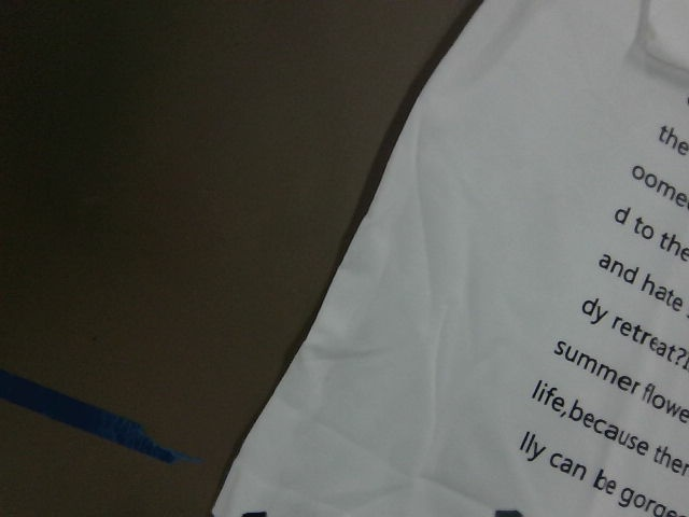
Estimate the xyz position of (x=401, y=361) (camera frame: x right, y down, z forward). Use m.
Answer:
(0.023, 0.042, 0.209)

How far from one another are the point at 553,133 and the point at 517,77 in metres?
0.03

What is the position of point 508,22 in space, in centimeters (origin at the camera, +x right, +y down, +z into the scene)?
(7.1, -10.4, 21.8)

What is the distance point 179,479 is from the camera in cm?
19.4

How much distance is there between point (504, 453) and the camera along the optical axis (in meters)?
0.22

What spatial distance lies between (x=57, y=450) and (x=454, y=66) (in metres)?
0.22

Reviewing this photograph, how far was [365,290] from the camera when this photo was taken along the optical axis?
206 mm

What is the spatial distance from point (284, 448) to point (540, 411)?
0.365 ft

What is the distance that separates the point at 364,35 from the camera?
206mm

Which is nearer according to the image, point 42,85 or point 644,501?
point 42,85

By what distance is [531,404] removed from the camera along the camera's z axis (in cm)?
21.7

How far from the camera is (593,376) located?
222mm

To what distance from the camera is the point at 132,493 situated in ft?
0.63

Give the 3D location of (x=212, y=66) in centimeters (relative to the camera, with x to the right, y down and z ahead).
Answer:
(-5.2, -7.6, 19.6)

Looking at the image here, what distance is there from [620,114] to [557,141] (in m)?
0.03

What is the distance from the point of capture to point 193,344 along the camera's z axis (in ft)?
0.64

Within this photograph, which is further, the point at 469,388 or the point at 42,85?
the point at 469,388

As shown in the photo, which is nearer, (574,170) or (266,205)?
(266,205)

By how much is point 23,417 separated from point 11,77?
0.13 m

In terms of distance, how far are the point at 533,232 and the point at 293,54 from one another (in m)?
0.13

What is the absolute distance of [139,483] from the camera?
0.19 m
